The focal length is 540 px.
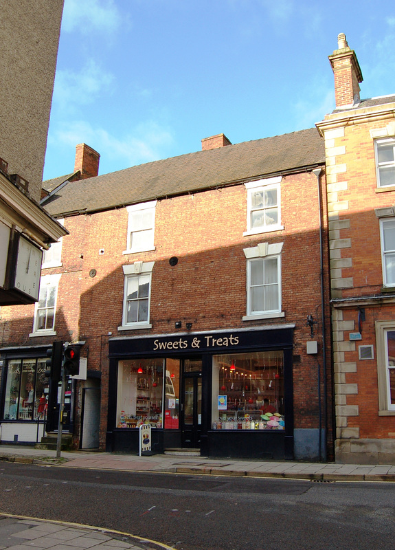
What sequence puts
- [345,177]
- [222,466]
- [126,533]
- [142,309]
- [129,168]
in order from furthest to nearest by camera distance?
[129,168]
[142,309]
[345,177]
[222,466]
[126,533]

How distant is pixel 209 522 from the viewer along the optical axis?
23.5 feet

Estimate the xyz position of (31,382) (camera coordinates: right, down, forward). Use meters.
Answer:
(-6.26, 4.07, 20.42)

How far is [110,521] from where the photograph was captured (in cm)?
740

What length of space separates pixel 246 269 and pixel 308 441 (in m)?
5.47

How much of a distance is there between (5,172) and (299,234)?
10730 mm

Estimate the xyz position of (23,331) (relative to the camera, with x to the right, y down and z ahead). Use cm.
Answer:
(-686, 220, 2123)

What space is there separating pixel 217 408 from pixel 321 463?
374cm

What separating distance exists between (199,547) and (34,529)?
7.13ft

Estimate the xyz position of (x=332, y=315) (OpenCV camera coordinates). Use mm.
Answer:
(3743, 1130, 14938)

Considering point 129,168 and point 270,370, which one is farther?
point 129,168

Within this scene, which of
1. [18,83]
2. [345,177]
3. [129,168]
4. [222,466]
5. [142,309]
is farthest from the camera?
[129,168]

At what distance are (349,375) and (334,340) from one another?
990 mm

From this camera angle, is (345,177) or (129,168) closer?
(345,177)

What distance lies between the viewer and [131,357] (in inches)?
726

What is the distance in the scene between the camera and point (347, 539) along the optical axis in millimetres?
6266

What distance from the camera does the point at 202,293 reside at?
58.1 feet

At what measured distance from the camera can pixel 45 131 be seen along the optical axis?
927 cm

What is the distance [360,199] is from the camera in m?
15.5

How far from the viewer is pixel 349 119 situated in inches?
630

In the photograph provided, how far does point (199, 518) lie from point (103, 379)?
39.0ft

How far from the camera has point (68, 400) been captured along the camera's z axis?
63.3 ft

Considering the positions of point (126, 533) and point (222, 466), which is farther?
point (222, 466)
